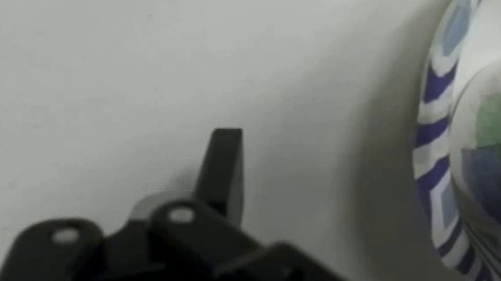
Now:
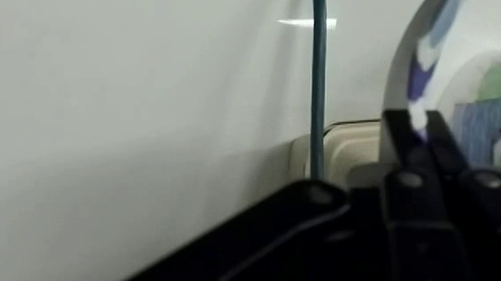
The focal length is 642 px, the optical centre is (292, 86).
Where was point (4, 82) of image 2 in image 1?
out of view
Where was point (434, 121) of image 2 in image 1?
on the gripper
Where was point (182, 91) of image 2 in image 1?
out of view
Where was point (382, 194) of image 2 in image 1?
on the gripper
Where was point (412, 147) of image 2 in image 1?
on the gripper
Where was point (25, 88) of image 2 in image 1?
out of view
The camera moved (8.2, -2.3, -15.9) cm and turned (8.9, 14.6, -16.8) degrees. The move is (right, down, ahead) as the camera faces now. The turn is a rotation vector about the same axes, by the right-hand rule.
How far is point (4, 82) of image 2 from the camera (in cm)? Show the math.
In image 1: out of view, so can't triangulate
Estimated depth ≈ 32.0 cm
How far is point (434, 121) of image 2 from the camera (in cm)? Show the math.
In image 1: it moves with the camera, so can't triangulate
Estimated depth ≈ 15.9 cm
